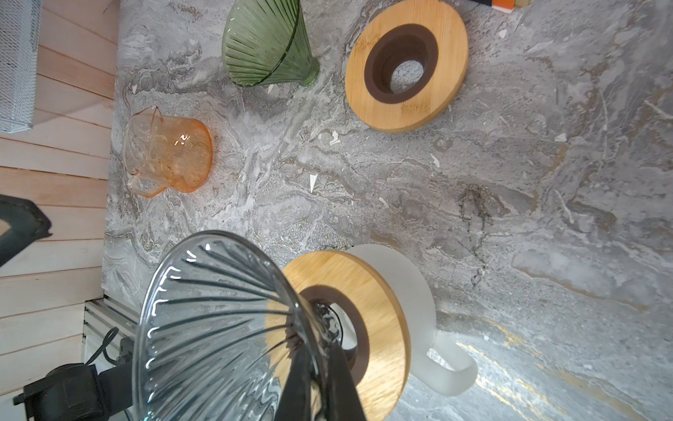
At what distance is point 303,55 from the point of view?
0.25 meters

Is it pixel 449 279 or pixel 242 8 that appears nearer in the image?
pixel 449 279

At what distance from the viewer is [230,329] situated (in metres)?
0.14

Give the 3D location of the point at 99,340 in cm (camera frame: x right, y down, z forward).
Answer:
(-52.1, 26.7, 54.6)

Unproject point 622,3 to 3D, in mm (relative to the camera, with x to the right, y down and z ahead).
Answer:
(181, -123, 183)

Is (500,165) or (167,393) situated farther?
(500,165)

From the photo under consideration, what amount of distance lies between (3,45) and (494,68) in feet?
2.33

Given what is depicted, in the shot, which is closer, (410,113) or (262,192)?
(410,113)

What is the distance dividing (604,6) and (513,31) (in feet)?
0.16

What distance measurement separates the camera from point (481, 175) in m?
0.21

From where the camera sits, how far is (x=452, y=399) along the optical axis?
0.719 ft

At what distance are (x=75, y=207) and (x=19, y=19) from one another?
34.5cm

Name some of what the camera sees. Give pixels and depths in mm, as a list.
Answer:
- white mug [420, 291]: 218 mm

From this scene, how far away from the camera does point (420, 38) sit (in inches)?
8.45

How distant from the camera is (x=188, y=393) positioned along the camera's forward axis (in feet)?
0.41

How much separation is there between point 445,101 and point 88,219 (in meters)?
0.79

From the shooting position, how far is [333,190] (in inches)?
10.95

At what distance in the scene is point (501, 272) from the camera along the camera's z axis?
0.21m
